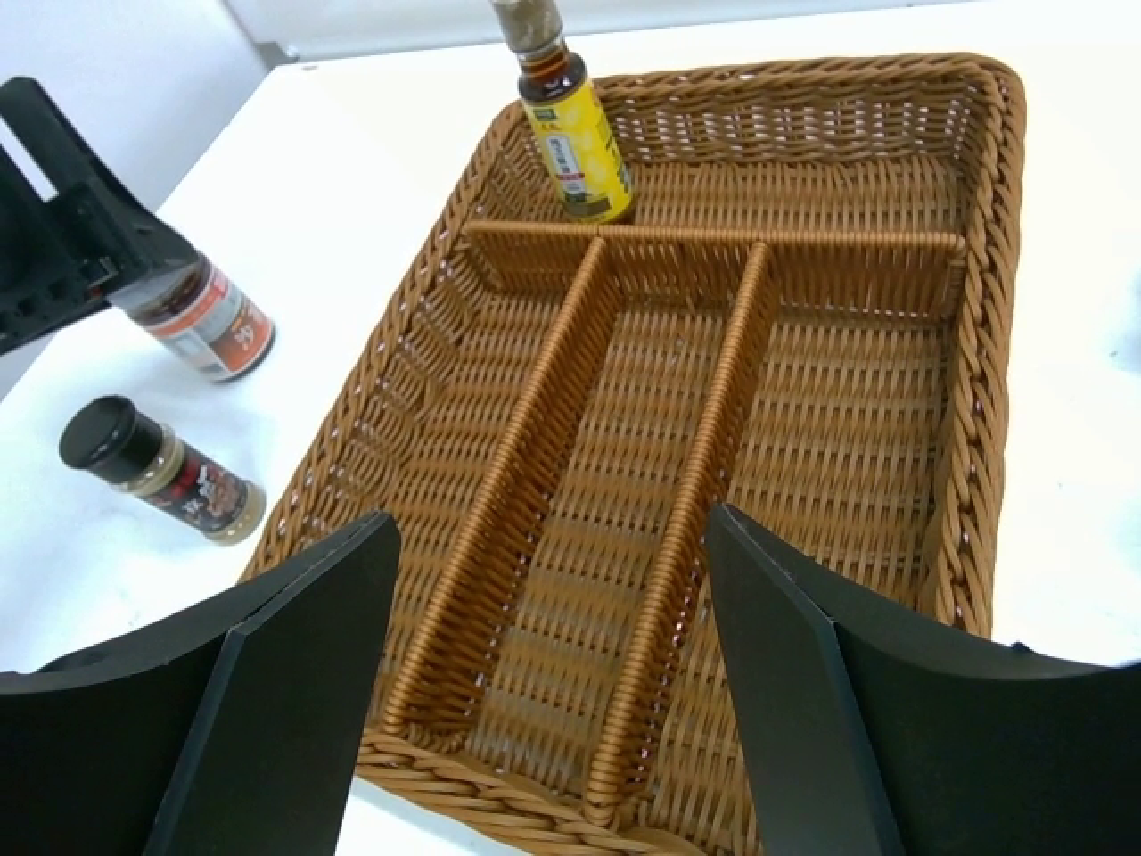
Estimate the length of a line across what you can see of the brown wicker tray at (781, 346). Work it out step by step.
True size ~ 29.5 cm
Edges: (324, 425), (1000, 470)
Size in pixels = sqrt((1000 - 324)**2 + (470 - 425)**2) = 677 px
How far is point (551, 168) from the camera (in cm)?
39.3
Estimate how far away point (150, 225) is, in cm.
38.2
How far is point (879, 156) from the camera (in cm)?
39.0
